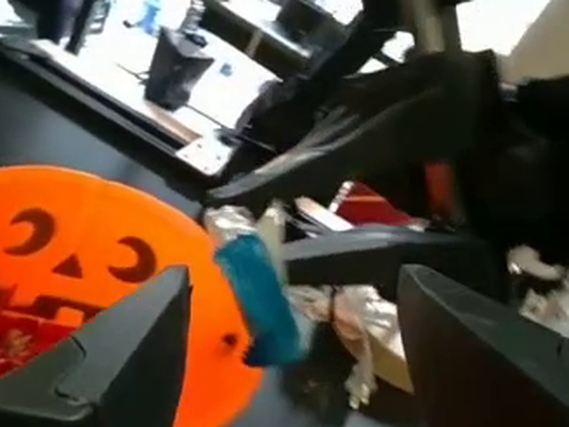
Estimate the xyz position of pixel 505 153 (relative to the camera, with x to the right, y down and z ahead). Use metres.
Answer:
(0.068, -0.019, 0.181)

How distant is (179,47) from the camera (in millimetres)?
2984

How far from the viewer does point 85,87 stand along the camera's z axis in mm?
742

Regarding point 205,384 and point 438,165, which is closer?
point 438,165

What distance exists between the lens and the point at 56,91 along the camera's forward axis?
0.70 metres

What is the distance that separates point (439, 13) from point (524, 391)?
0.496 feet

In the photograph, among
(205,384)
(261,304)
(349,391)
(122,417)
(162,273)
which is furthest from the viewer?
(349,391)

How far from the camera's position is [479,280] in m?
0.18

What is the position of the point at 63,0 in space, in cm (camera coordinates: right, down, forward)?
(-88.9, -85.5, 214.6)

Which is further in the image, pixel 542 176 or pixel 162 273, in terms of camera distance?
pixel 542 176

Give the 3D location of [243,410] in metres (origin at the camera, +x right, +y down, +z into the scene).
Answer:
(-0.032, 0.151, 0.434)

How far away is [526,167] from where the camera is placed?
0.593ft

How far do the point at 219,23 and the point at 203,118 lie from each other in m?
2.26

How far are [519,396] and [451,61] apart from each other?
5.18 inches

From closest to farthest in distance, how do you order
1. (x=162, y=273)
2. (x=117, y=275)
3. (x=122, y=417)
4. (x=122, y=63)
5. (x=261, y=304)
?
1. (x=122, y=417)
2. (x=162, y=273)
3. (x=261, y=304)
4. (x=117, y=275)
5. (x=122, y=63)

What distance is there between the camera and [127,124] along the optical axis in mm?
705

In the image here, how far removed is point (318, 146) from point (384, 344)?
40.1 centimetres

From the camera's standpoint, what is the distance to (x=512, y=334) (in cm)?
7.8

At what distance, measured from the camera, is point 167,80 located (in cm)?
306.0

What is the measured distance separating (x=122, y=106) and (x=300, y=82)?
263 millimetres

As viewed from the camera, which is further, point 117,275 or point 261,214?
point 117,275

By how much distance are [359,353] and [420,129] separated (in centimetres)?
42.2

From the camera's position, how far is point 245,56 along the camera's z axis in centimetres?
106.8
